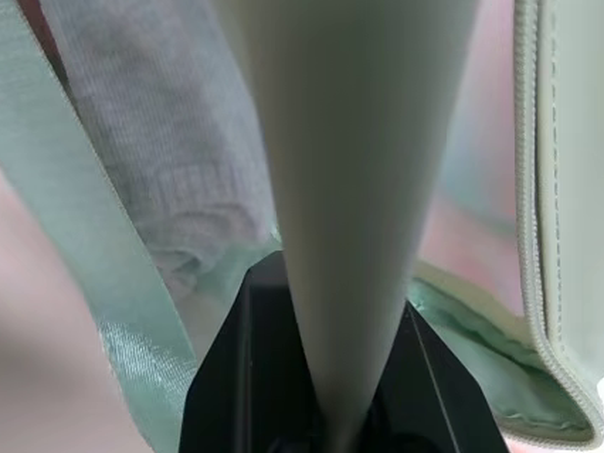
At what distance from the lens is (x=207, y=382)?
62mm

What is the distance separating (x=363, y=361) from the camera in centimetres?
6.5

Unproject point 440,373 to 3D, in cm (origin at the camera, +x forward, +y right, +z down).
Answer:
(6.7, 1.6, 1.7)

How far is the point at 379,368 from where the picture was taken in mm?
66

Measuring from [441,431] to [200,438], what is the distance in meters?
0.025

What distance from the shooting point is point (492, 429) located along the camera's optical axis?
0.064 m

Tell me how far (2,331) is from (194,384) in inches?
6.37

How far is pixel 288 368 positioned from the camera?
0.063 metres

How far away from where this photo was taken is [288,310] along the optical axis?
0.231 feet

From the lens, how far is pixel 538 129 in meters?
0.101

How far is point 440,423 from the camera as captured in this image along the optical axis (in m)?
0.061

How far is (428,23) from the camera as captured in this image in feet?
0.292

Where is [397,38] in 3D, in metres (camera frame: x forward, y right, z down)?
(0.088, 0.015, -0.029)

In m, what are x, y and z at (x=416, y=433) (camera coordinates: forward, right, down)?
(0.060, 0.012, 0.022)
